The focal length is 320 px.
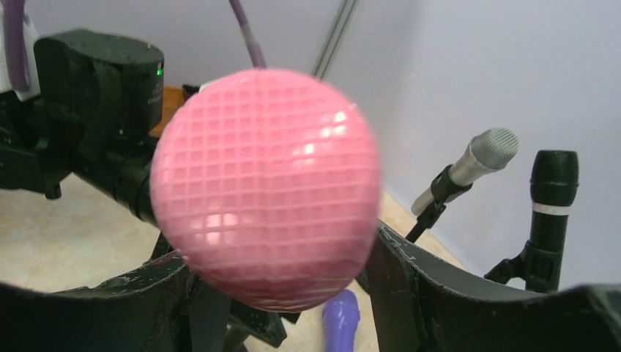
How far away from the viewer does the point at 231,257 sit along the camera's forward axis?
67 mm

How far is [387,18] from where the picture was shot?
76.7 centimetres

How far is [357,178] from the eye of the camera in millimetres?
71

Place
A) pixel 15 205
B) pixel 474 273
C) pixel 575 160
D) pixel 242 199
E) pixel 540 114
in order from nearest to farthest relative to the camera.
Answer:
1. pixel 242 199
2. pixel 575 160
3. pixel 15 205
4. pixel 540 114
5. pixel 474 273

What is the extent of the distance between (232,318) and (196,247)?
16.6 centimetres

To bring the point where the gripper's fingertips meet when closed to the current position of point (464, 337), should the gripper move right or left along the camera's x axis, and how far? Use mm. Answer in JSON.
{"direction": "right", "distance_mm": 31}

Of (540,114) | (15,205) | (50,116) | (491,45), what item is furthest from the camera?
(491,45)

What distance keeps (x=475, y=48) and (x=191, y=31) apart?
0.580 meters

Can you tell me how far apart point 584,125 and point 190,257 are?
2.238ft

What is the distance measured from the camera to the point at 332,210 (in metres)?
0.069

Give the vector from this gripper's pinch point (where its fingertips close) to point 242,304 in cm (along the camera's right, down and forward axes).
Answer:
(-4.1, 6.4, 6.1)

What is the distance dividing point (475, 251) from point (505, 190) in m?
0.147

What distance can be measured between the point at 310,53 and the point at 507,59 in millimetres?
479

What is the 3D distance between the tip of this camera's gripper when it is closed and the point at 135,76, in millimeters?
144

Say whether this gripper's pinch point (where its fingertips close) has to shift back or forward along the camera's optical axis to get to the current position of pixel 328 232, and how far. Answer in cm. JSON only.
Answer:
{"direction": "back", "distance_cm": 8.0}

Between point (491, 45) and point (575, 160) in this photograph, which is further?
point (491, 45)

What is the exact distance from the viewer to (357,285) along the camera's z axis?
49.8cm

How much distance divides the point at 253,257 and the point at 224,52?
29.02 inches

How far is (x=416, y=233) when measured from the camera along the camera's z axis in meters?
0.476

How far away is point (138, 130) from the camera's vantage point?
0.735ft

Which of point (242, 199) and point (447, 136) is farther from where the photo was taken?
point (447, 136)

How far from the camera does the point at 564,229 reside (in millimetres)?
358

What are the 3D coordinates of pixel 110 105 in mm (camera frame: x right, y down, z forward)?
(-128, -46, 200)

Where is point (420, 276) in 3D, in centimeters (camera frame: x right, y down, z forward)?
(2.8, 2.5, 8.0)

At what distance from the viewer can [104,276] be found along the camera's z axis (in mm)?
356

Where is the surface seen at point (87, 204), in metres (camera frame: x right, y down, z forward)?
(-0.298, 0.036, 0.419)

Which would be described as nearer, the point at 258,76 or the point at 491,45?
the point at 258,76
